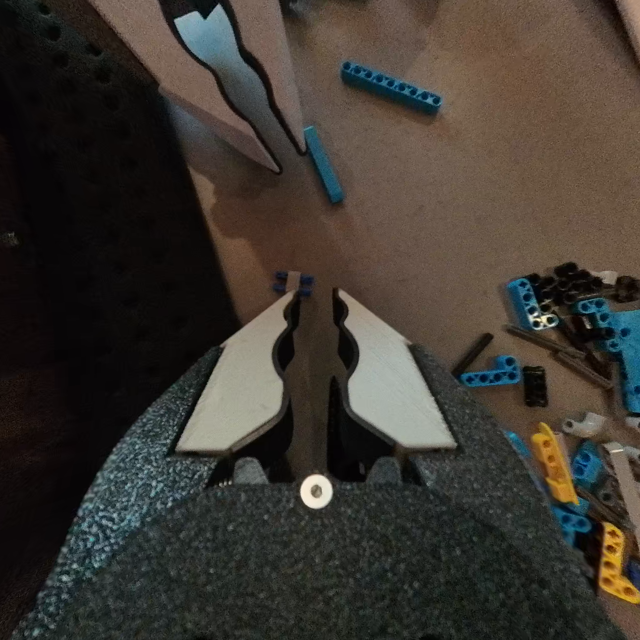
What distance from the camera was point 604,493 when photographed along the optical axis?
0.145 m

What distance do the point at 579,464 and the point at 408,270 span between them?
0.474 feet

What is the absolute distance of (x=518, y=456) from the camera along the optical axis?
0.061 meters

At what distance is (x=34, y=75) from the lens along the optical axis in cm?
17.6

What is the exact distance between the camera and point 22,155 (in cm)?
17.0

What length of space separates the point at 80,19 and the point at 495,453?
20.6 cm

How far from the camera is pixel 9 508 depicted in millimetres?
123

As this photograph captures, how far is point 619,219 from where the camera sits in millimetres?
167

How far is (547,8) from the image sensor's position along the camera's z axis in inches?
7.25

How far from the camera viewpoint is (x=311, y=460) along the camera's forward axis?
0.163m

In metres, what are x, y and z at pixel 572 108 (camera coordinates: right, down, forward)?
(0.165, -0.138, 0.176)

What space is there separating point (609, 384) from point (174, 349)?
0.249 meters

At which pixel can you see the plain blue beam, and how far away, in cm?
[322,164], 17.6 cm

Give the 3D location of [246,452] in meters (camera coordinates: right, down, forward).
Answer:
(-0.018, 0.032, 0.065)

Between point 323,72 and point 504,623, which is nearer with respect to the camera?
point 504,623

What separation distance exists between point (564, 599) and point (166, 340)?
17.3 centimetres

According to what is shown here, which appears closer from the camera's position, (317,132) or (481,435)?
(481,435)
